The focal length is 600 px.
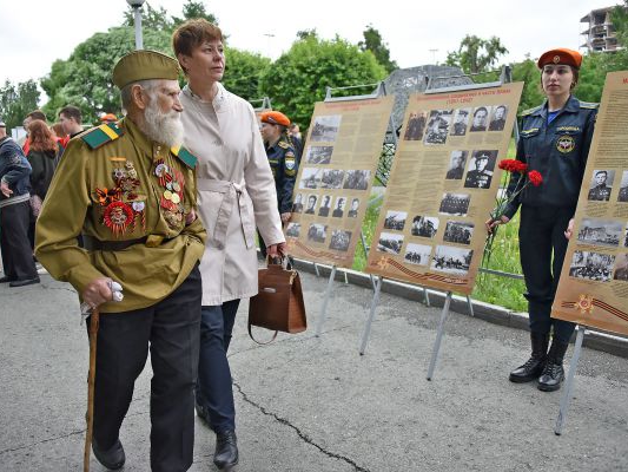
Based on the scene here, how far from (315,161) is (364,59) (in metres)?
8.42

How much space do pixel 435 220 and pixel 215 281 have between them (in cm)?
183

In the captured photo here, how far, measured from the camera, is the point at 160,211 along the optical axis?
2.37 metres

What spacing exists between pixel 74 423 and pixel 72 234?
1.66m

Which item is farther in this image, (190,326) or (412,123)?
(412,123)

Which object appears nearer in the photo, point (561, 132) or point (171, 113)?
point (171, 113)

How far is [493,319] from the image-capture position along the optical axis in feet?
17.2

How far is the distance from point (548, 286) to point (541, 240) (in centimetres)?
30

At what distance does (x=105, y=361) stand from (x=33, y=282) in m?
5.34

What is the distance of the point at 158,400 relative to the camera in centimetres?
251

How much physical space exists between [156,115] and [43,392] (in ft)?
7.88

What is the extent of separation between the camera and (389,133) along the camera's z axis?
9.45 meters

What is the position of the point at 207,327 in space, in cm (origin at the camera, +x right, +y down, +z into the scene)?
(-51, 44, 289)

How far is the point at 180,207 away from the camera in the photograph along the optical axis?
249 cm

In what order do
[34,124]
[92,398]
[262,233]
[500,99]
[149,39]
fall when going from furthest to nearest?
1. [149,39]
2. [34,124]
3. [500,99]
4. [262,233]
5. [92,398]

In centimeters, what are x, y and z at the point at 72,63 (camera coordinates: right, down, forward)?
(-1406, -1004, 3509)

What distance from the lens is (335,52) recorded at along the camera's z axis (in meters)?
12.8

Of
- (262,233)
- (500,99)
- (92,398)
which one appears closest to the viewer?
(92,398)

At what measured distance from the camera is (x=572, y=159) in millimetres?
3665

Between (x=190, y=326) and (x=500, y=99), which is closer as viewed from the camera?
(x=190, y=326)

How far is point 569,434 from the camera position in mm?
3214

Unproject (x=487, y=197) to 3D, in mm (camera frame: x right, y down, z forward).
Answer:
(1118, -247, 3912)

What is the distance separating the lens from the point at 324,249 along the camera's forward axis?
16.5ft
